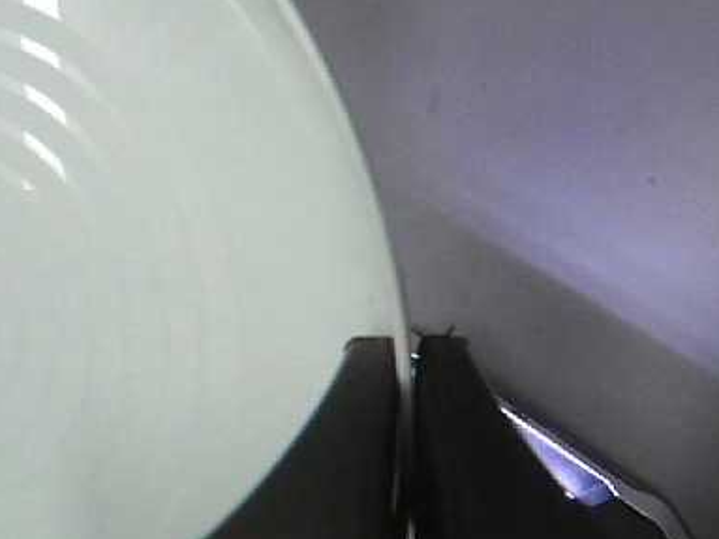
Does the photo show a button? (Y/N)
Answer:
N
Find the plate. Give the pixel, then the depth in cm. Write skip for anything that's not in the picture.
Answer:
(x=38, y=222), 15.3 cm
